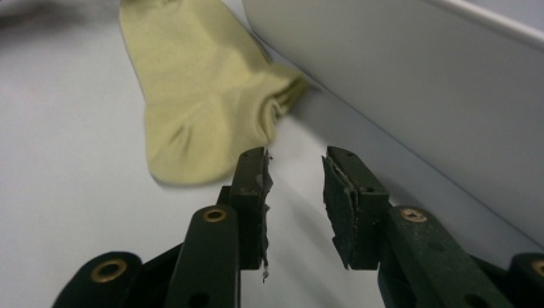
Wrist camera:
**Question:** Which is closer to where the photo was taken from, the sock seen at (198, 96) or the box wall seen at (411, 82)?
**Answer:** The box wall.

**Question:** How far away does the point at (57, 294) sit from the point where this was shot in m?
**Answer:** ~0.125 meters.

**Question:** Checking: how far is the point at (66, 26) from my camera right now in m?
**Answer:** ~0.226 meters.

